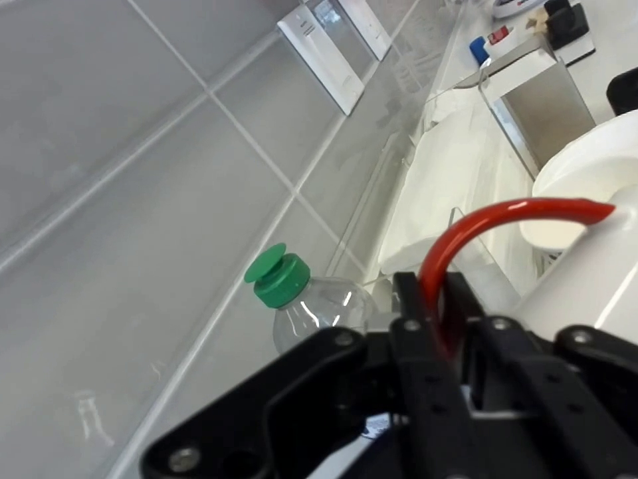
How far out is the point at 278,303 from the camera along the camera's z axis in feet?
0.842

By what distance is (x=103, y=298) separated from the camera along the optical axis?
0.276m

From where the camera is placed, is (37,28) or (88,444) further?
(37,28)

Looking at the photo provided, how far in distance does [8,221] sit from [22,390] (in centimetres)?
8.3

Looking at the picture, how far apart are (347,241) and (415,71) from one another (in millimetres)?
370

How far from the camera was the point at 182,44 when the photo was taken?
37.6 cm

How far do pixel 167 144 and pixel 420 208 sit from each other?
20.8 centimetres

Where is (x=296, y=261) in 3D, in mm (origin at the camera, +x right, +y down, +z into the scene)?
(-12, 12, 260)

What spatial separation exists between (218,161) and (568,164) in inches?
13.34

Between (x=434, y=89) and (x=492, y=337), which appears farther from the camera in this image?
(x=434, y=89)

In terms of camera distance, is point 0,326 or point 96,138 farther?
point 96,138

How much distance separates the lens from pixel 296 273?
0.842ft

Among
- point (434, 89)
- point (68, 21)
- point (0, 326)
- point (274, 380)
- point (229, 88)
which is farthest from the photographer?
point (434, 89)

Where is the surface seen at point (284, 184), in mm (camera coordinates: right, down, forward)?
(-28, -46, 410)

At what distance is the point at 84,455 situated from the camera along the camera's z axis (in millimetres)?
246

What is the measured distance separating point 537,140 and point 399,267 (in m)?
0.289

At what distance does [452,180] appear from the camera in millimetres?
421

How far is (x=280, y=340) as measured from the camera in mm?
265

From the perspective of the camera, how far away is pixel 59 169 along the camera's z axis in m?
0.279

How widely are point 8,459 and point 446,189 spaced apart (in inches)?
13.43

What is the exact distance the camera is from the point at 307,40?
19.91 inches

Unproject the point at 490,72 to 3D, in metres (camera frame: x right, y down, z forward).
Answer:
(0.222, -0.215, 0.619)

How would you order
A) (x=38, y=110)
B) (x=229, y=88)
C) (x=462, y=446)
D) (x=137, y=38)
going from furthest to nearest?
1. (x=229, y=88)
2. (x=137, y=38)
3. (x=38, y=110)
4. (x=462, y=446)
